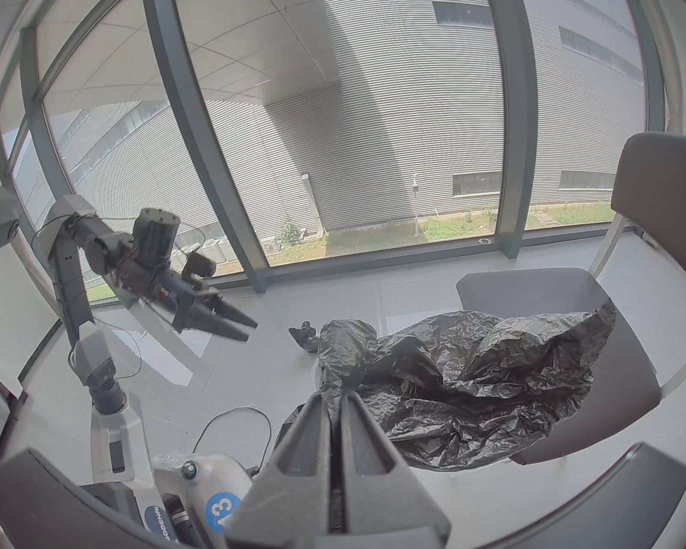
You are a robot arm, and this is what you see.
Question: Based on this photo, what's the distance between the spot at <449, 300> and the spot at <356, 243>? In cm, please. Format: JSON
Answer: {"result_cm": 56.7}

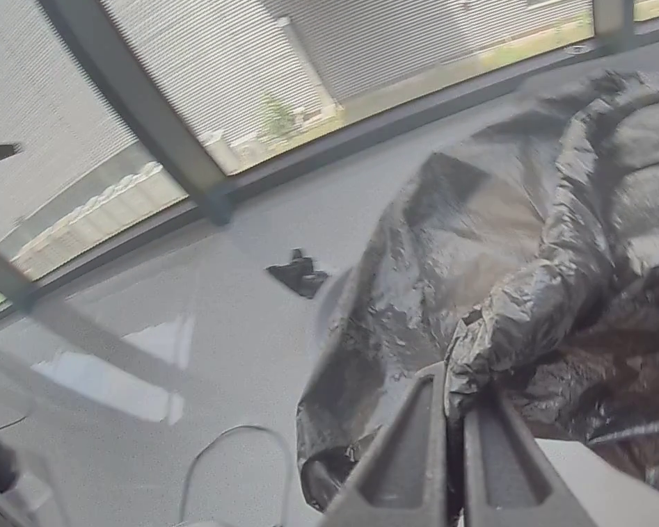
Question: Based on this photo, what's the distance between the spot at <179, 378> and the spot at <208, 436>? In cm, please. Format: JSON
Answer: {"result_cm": 20.5}

